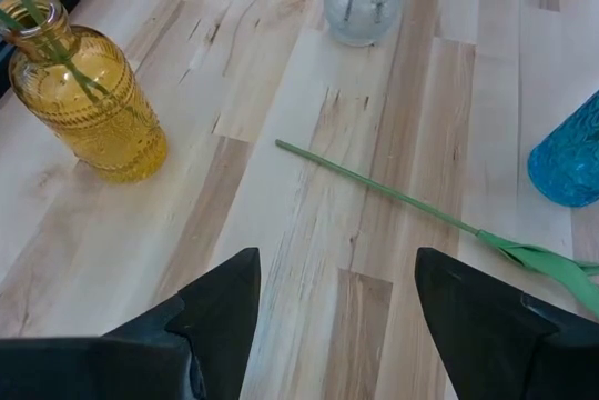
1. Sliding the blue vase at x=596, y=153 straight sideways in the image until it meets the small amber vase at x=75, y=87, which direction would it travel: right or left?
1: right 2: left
2: left
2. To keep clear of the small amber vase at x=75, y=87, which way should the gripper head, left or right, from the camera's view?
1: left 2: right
2: right
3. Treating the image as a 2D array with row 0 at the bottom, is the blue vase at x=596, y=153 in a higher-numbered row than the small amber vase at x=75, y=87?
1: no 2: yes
1: no
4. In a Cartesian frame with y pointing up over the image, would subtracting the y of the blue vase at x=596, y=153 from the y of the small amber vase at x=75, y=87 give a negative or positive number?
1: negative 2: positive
2: positive
